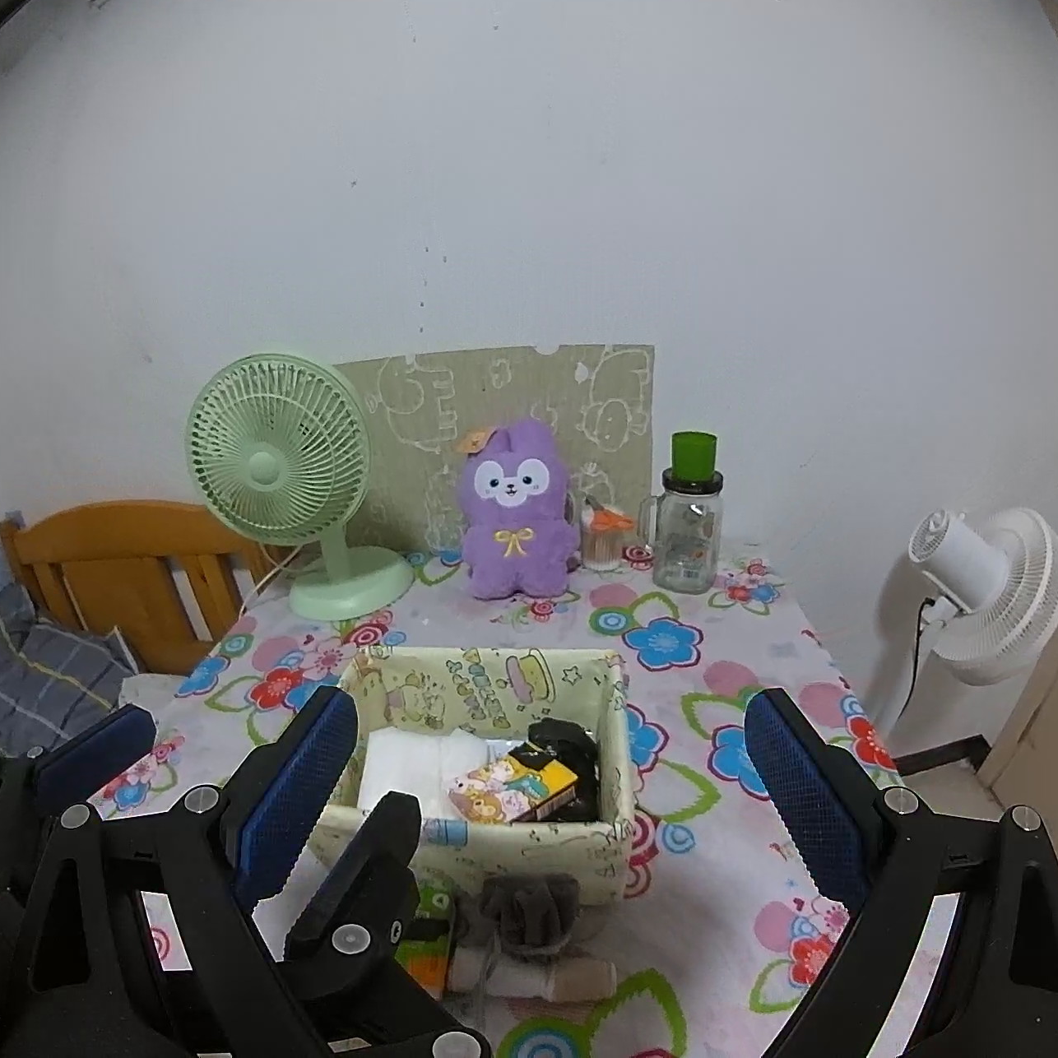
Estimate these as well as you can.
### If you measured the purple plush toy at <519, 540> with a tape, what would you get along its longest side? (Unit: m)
0.218m

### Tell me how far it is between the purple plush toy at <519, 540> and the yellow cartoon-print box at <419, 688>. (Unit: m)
0.253m

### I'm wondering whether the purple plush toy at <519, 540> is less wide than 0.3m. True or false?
true

